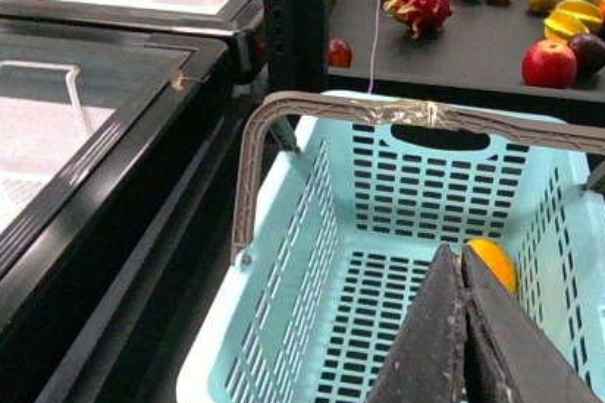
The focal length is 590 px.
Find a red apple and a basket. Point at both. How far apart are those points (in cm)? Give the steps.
Red apple: pixel (548, 66), depth: about 105.9 cm
Basket: pixel (359, 202), depth: about 71.7 cm
Difference across the image: about 39.0 cm
Depth difference = 105.9 - 71.7 = 34.2 cm
Distance = sqrt(difference across the image^2 + depth difference^2) = sqrt(39.0^2 + 34.2^2) = 51.9 cm
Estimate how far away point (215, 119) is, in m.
0.809
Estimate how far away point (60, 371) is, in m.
0.493
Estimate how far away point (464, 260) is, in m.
0.093
